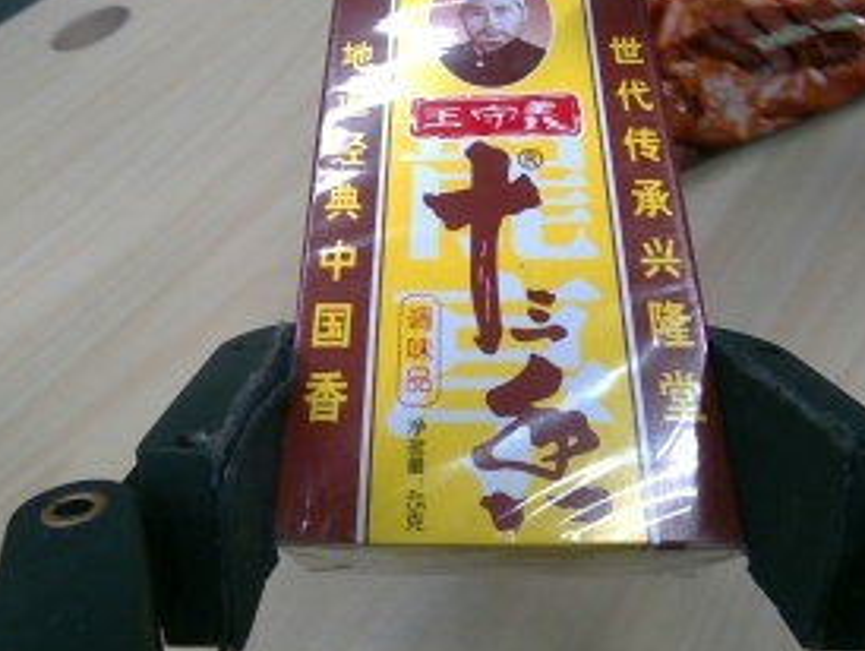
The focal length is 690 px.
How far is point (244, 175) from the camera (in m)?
0.277
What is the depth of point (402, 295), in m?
0.091
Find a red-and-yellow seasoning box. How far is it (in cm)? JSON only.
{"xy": [506, 437], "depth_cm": 8.3}
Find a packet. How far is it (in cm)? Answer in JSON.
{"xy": [787, 33], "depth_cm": 24.2}
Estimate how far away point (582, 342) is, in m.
0.088
